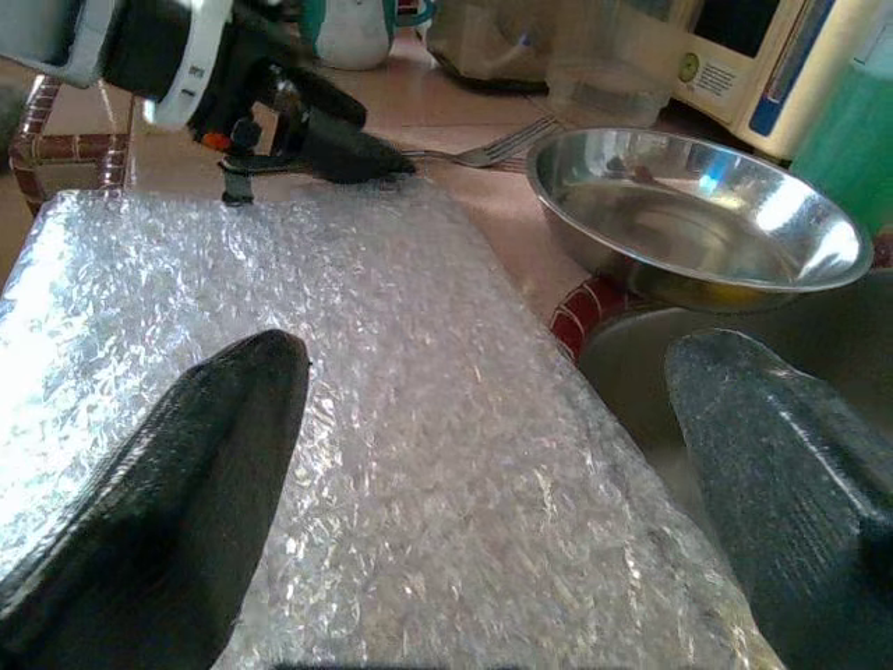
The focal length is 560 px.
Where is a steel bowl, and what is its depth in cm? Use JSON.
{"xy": [702, 226], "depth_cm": 30.4}
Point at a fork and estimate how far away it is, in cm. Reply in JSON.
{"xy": [484, 157], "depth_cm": 34.6}
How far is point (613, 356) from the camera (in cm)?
26.3
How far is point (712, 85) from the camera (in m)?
0.375
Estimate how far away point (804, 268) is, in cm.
25.9
